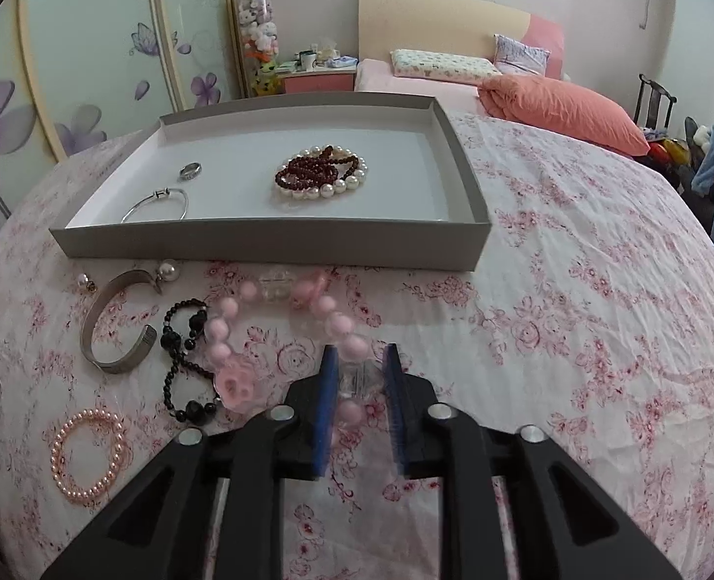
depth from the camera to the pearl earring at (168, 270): 15.6 cm
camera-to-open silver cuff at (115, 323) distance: 14.2 cm
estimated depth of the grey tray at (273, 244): 15.1 cm
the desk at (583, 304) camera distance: 14.6 cm
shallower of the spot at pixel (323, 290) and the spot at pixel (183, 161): the spot at pixel (323, 290)
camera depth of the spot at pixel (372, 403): 12.0 cm
